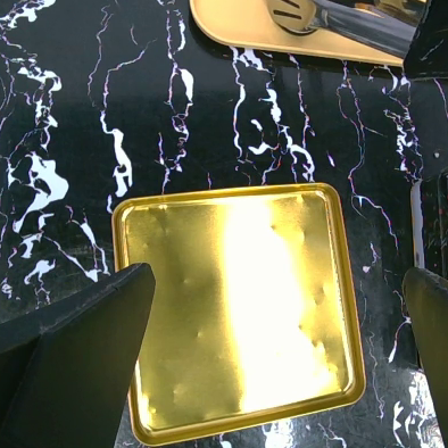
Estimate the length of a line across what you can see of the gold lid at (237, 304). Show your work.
True span ≈ 17.9 cm
Edge pixels: (224, 190), (251, 425)
Span in the image = sqrt((251 - 224)^2 + (425 - 190)^2) = 237 px
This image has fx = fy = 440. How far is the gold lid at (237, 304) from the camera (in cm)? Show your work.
Distance = focal length * true span / span in the image = 440 * 17.9 / 237 = 33.2 cm
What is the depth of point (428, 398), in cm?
37.0
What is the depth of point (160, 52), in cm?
35.3
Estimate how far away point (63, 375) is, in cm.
8.9
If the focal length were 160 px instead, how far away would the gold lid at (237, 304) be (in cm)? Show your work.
Distance = focal length * true span / span in the image = 160 * 17.9 / 237 = 12.1 cm
